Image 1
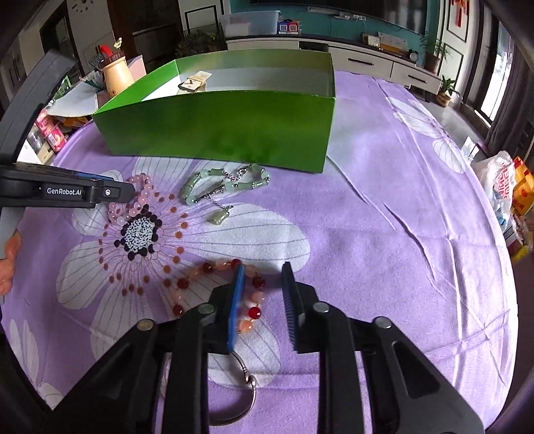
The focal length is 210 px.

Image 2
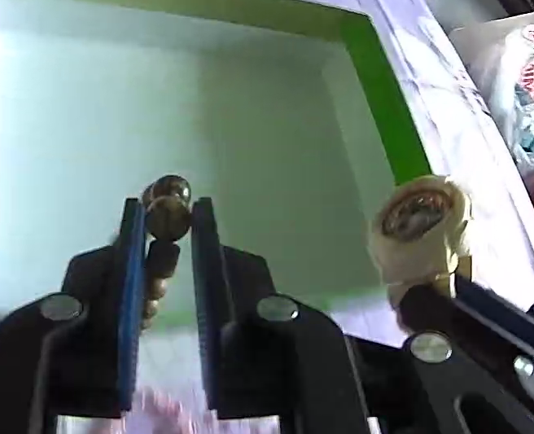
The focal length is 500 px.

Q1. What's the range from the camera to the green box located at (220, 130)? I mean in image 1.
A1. It's 16.2 centimetres away.

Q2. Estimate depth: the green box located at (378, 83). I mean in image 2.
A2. Estimated at 35.6 centimetres.

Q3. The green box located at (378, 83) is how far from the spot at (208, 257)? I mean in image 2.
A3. ~29.0 centimetres

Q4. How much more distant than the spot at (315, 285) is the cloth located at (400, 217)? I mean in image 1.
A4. 2.4 centimetres.

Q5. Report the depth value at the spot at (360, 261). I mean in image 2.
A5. I'd estimate 35.7 centimetres.

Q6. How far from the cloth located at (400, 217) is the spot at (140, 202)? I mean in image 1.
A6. They're about 23.9 centimetres apart.

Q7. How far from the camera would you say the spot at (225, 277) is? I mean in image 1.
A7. It's 13.1 centimetres away.

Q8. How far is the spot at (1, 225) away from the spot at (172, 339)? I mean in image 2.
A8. Straight line: 11.4 centimetres.

